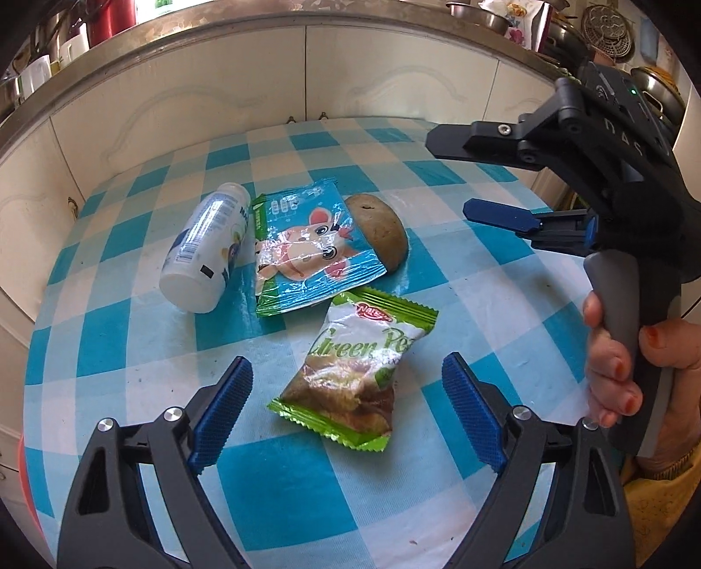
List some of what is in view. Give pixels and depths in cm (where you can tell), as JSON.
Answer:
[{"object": "white bottle", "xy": [202, 250], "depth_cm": 12.9}, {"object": "blue-checked table", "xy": [132, 350], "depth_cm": 12.7}, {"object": "blue cartoon wrapper", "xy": [307, 245], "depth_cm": 16.6}, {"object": "brown potato", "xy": [386, 232], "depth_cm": 16.9}, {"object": "green pea snack packet", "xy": [355, 372], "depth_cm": 11.2}, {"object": "red basin", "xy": [21, 460]}]

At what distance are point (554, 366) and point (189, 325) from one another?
238 millimetres

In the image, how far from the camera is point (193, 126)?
291 millimetres

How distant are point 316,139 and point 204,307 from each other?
0.877 feet

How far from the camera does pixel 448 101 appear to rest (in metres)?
0.407

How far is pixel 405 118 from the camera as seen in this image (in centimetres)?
41.7

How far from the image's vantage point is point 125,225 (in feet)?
0.657

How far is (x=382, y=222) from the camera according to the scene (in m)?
0.173

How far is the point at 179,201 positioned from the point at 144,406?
0.197m

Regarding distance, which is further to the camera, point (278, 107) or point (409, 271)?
point (278, 107)

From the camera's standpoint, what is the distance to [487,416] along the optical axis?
0.224ft

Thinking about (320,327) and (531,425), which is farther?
(320,327)

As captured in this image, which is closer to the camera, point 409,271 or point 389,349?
point 389,349

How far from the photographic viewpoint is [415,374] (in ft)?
0.440

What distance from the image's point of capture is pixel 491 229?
0.708 feet

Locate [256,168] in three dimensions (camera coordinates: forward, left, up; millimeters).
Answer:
(258, 97, 126)

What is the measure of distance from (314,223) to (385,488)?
16.3 cm

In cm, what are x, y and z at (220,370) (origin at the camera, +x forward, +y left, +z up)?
(12.8, 6.8, -4.6)
